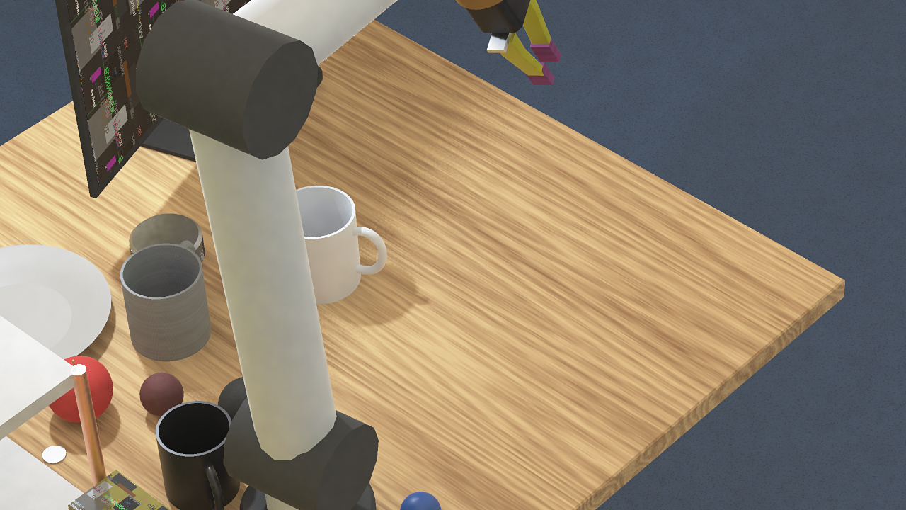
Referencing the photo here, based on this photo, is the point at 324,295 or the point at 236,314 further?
the point at 324,295

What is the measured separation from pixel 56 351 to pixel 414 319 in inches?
15.79

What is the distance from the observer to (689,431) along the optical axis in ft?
12.577

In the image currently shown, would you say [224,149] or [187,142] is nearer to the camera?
[224,149]

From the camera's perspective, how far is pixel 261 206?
221.1 centimetres

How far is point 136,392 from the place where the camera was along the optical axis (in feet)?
9.013

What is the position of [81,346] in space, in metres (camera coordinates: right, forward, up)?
(-0.412, 2.775, -0.102)

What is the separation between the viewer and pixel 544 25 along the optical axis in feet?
8.693

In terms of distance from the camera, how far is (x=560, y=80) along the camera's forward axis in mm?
4483

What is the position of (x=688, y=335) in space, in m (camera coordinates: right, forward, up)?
(0.262, 2.781, -0.089)

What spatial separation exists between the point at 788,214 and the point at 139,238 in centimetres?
160.5

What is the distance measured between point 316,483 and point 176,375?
37.1 cm

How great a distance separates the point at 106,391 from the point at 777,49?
84.07 inches

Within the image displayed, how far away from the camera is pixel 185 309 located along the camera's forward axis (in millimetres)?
2741

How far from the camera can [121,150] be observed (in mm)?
2868

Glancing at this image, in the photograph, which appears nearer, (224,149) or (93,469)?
(224,149)

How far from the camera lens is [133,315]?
2752mm
